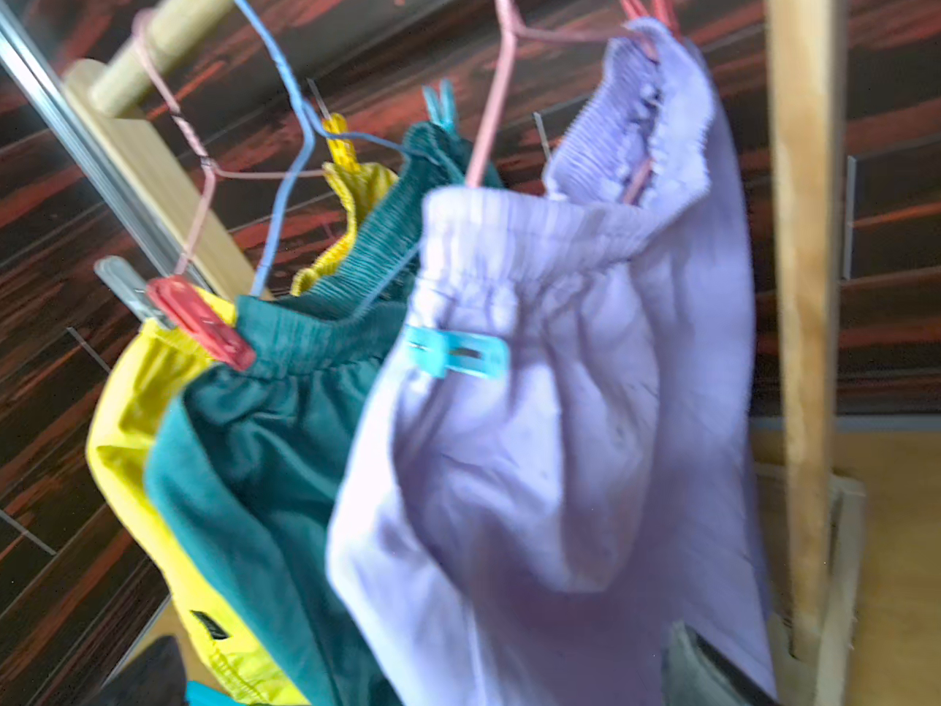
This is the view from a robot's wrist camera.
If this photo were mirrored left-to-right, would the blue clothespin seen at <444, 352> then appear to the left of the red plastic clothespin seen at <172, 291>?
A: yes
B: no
A
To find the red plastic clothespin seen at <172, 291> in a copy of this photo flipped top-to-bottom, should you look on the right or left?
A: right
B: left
B
